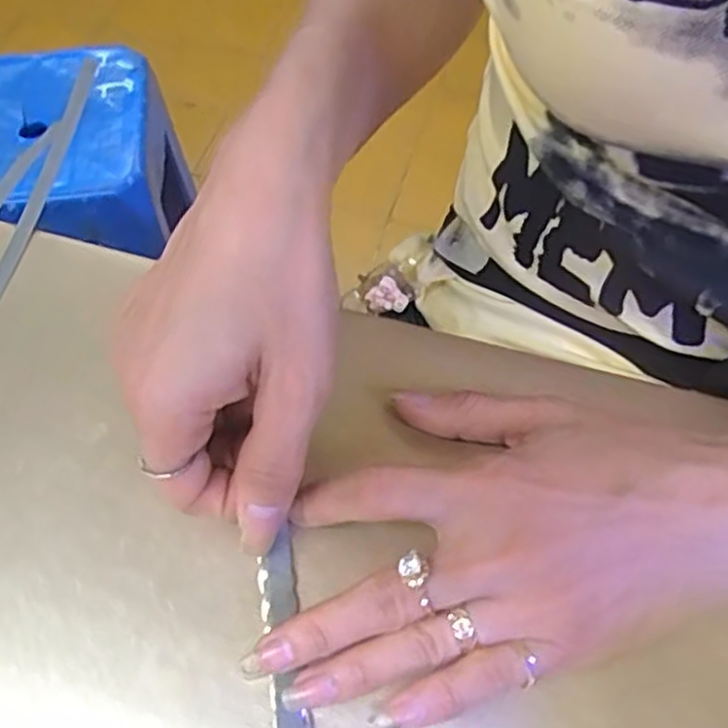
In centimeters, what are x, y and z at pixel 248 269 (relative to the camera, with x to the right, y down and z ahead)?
(-3.5, -2.7, 20.8)

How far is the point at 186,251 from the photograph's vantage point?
0.730 feet

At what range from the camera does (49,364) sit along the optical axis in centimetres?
28.9

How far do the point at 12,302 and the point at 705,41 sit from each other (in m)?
0.270

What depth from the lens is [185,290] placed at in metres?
0.215

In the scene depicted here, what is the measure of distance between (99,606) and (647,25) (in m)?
0.232

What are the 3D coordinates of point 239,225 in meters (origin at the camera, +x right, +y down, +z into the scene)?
(-0.038, -0.041, 0.213)

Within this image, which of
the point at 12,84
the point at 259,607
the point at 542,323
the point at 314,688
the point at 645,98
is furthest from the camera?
the point at 12,84

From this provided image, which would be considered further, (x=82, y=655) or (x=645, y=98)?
(x=82, y=655)

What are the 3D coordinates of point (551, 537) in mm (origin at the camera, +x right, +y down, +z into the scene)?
(54, 51, 212)

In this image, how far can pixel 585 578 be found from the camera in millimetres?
213

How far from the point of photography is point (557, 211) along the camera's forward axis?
0.304 metres

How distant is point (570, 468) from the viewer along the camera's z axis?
22.6cm

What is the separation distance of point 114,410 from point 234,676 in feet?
0.368

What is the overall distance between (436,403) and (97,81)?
0.713m

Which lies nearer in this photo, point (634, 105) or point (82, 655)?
point (634, 105)

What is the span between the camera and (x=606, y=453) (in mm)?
230

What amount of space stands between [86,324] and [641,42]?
228 millimetres

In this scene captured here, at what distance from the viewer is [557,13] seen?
0.190 m

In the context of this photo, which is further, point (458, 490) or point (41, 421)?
point (41, 421)

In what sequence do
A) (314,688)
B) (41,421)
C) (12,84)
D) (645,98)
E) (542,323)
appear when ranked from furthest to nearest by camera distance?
(12,84) → (542,323) → (41,421) → (314,688) → (645,98)

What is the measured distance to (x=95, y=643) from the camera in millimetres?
226

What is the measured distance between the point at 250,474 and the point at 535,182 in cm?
17.6
